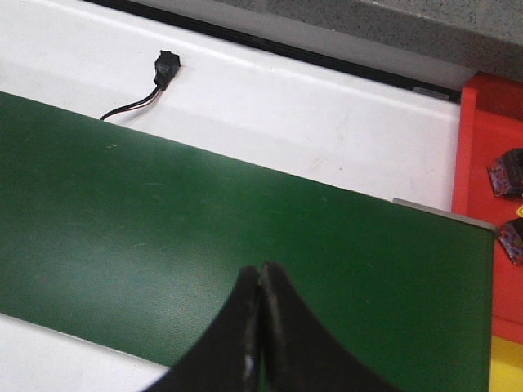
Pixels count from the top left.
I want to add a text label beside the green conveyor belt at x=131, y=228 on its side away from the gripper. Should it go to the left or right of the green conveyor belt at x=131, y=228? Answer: left
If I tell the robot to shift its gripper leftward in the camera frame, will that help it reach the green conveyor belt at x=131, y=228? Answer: yes
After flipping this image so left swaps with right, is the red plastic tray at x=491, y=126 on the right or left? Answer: left
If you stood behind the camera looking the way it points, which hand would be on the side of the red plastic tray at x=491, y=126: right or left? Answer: right
